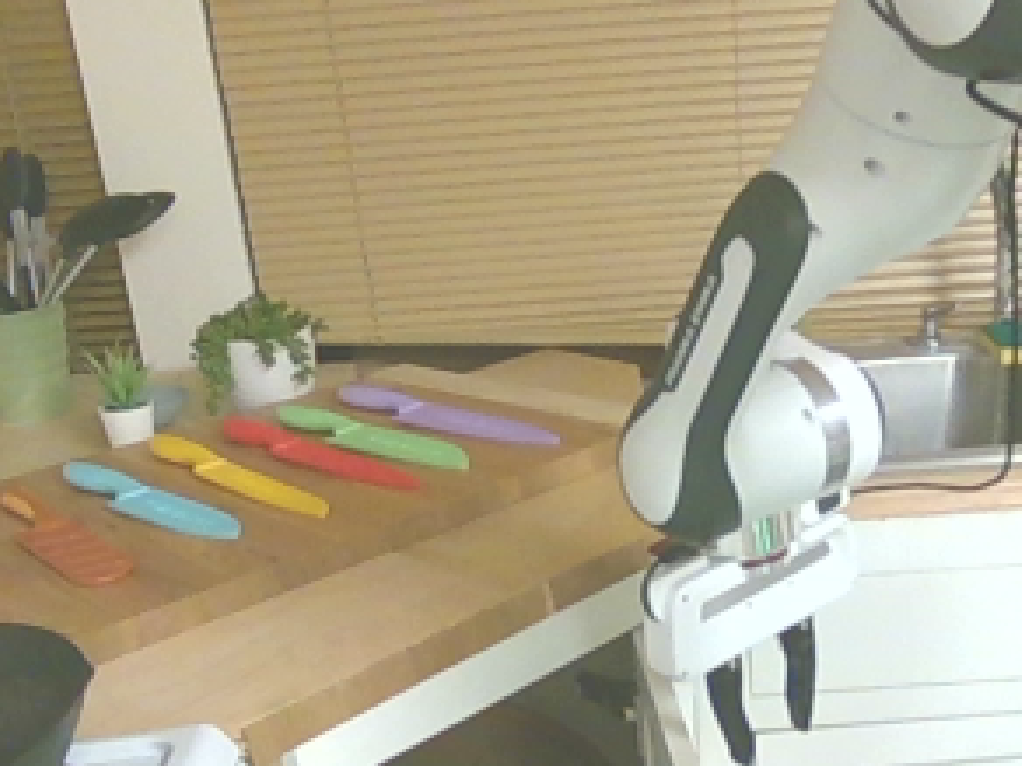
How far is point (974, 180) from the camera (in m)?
0.727
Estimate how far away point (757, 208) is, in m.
0.748
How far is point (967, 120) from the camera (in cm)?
68.6
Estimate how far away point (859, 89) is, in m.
0.693
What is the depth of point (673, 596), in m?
0.976
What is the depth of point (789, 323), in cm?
77.5
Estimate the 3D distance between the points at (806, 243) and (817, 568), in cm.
37.8
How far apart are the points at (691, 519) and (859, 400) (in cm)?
13.9
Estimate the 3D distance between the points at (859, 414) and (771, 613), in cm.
20.7
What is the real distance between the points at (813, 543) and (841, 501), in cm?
3.9
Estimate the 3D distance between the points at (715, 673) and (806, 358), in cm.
25.4
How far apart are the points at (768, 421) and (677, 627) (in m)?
0.187
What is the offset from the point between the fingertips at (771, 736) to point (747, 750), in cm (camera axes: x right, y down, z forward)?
-2.2, 0.6, -3.2
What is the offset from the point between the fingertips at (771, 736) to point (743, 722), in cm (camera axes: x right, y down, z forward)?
-2.5, -1.6, -4.0
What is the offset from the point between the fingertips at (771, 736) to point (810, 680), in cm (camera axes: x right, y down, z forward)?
3.1, -4.4, 0.1
